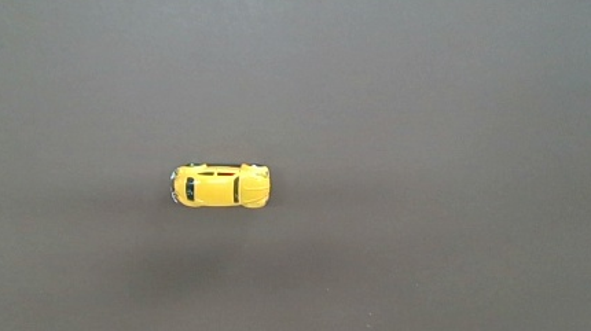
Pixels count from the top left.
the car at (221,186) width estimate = 4.5 cm
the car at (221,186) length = 10.8 cm
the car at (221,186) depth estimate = 57.2 cm
